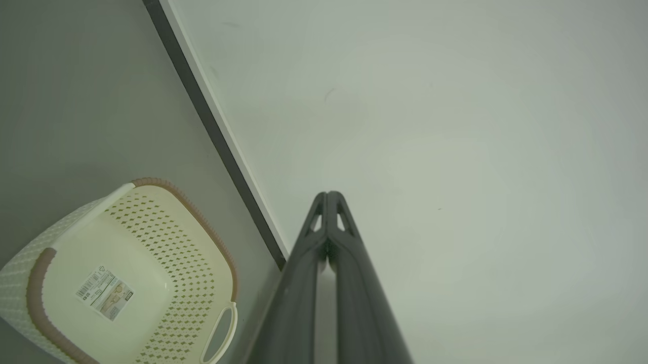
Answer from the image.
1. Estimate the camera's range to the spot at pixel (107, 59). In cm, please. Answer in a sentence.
Measured from the camera, the spot at pixel (107, 59) is 44.2 cm away.
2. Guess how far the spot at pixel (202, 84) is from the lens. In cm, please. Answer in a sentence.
In camera coordinates, the spot at pixel (202, 84) has a depth of 57.7 cm.
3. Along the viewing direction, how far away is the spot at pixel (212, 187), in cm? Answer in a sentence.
In camera coordinates, the spot at pixel (212, 187) has a depth of 68.0 cm.
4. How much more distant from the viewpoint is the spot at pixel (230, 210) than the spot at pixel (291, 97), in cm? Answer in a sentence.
The depth of the spot at pixel (230, 210) exceeds that of the spot at pixel (291, 97) by 15.3 cm.
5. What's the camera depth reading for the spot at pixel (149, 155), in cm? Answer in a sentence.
The spot at pixel (149, 155) has a depth from the camera of 50.7 cm.
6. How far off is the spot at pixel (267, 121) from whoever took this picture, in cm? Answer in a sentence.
The spot at pixel (267, 121) sits 61.9 cm from the camera.
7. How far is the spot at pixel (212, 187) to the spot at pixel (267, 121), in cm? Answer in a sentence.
A string stretched from the spot at pixel (212, 187) to the spot at pixel (267, 121) would measure 24.4 cm.
